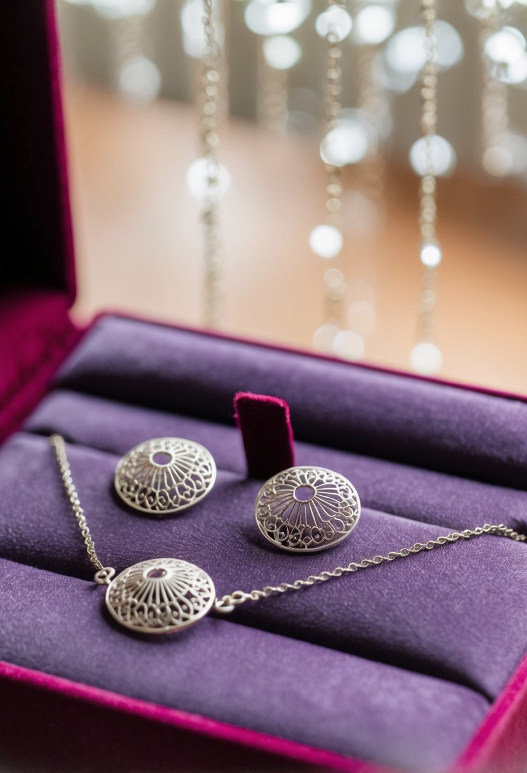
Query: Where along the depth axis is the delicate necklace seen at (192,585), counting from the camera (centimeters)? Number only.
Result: 22.9
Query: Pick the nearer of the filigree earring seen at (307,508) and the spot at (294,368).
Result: filigree earring seen at (307,508)
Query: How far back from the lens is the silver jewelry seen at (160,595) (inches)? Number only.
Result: 8.9
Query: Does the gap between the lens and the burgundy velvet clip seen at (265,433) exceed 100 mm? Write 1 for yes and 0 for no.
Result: 1
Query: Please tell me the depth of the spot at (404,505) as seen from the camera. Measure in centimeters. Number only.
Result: 24.9
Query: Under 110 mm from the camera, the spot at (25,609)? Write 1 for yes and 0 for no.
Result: 0
